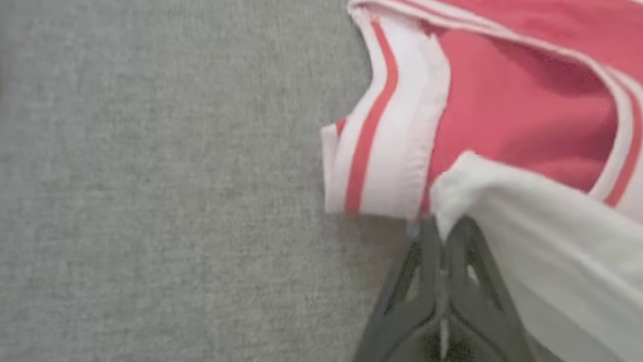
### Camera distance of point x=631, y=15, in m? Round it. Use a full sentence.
Looking through the camera, point x=631, y=15 is about 0.20 m away.

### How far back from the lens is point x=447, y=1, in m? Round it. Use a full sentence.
From the lens, point x=447, y=1 is about 0.19 m away.

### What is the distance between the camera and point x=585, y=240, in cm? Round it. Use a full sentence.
In this image, the depth of point x=585, y=240 is roughly 10 cm.

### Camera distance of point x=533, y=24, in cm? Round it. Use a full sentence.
The distance from the camera to point x=533, y=24 is 18 cm.

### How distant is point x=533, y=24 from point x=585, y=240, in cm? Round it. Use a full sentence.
The estimated distance from point x=533, y=24 to point x=585, y=240 is 11 cm.

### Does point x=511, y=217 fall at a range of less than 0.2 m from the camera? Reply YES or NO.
YES.

